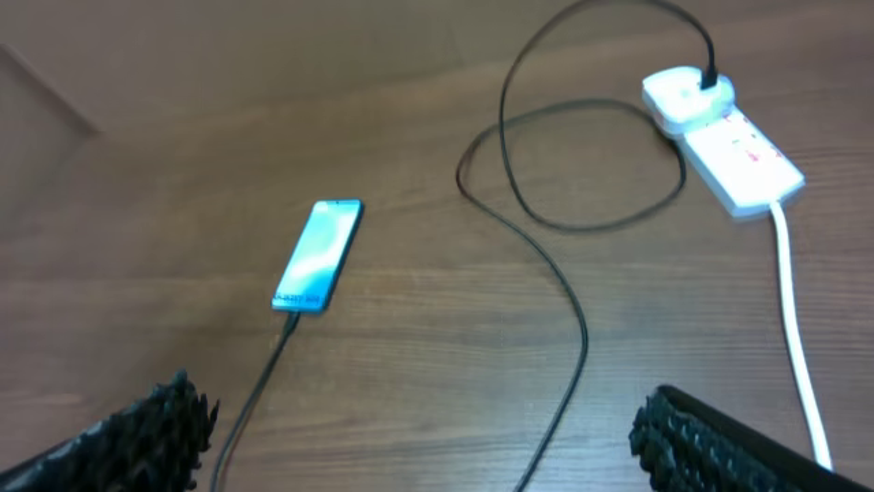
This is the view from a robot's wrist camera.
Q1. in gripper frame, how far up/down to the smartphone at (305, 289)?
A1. 19.0 centimetres down

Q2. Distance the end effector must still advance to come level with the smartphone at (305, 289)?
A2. 37.4 centimetres

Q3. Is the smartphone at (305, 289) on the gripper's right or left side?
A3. Left

